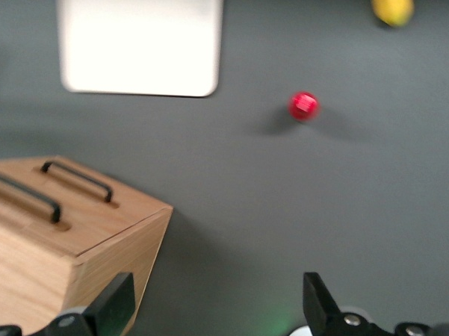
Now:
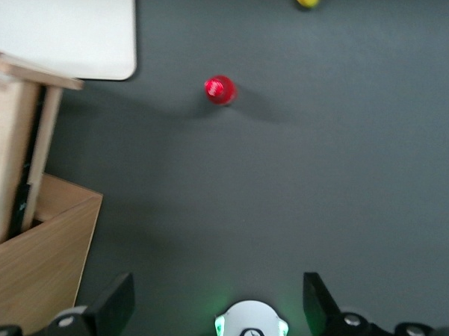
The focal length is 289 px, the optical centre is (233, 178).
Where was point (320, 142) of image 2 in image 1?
[401, 162]
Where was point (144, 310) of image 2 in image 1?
[204, 326]
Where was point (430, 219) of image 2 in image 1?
out of view
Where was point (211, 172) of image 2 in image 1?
[284, 189]
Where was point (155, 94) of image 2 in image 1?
[233, 111]
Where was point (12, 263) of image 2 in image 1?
[105, 269]
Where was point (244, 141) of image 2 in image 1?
[320, 159]
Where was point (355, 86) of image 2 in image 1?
[442, 105]
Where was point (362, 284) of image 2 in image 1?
hidden
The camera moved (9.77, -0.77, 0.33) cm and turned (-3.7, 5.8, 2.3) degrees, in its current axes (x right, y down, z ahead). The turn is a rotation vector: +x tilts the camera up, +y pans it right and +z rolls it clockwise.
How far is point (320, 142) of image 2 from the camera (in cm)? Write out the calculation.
In image 1: (401, 162)
Lens distortion: small
Without the rotation = (401, 162) rotated by (3.7, -5.8, -2.3) degrees = (364, 139)
Shift in x = 364 - 320 = 44 px
Pixels from centre = 364 - 233 = 131 px
Depth = (focal length · move right - pixels from centre · move ahead) / shift = (289 · 9.77 - 131 · 0.33) / 44 = (2823.53 - 43.23) / 44 = 2780.3 / 44 = 63.2 cm
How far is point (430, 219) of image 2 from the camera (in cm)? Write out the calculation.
In image 1: out of view, so can't triangulate
Estimated depth ≈ 64.8 cm
